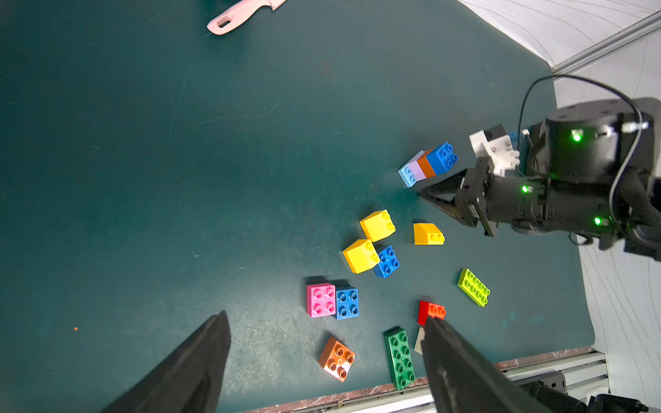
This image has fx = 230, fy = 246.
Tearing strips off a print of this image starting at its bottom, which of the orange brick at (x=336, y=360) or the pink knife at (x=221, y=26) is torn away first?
The orange brick.
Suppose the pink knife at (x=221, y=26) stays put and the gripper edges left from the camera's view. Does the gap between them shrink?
Yes.
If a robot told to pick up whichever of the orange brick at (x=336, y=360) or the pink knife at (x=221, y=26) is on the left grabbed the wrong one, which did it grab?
The orange brick.
